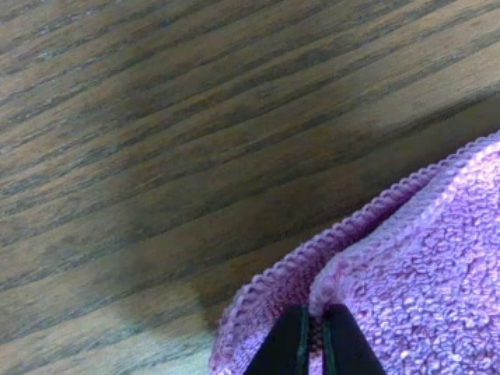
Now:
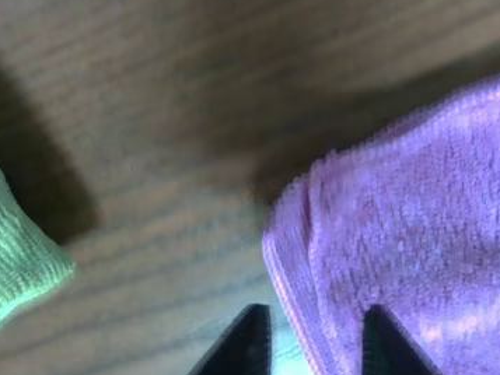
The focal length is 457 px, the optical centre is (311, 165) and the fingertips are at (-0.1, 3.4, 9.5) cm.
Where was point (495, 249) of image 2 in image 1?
out of view
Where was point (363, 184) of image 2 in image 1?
[358, 260]
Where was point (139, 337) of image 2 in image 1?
out of view
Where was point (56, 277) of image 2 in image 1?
out of view
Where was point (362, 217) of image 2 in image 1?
[353, 304]
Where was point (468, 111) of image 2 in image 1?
[494, 156]
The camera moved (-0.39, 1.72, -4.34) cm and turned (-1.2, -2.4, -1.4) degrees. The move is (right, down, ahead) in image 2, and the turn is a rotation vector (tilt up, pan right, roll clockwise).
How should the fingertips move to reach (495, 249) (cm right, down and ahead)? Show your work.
In image 1: out of view, so can't triangulate
Depth by eye ≈ 15.8 cm
Right of the camera = (x - centre x) × depth / focal length = (495 - 311) × 15.8 / 457 = 6.4 cm
Down from the camera = (y - centre y) × depth / focal length = (249 - 165) × 15.8 / 457 = 2.9 cm
Offset = (right, down, depth) - fingertips = (6.4, 2.9, 15.8) - (-0.1, 3.4, 9.5) = (6.5, -0.5, 6.3) cm
Would closing now pinch that exact spot? no
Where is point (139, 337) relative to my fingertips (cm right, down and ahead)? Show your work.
In image 1: out of view, so can't triangulate
Depth by eye ≈ 16.6 cm
Right of the camera = (x - centre x) × depth / focal length = (139 - 311) × 16.6 / 457 = -6.2 cm
Down from the camera = (y - centre y) × depth / focal length = (337 - 165) × 16.6 / 457 = 6.2 cm
Offset = (right, down, depth) - fingertips = (-6.2, 6.2, 16.6) - (-0.1, 3.4, 9.5) = (-6.1, 2.8, 7.1) cm
Would closing now pinch that exact spot? no
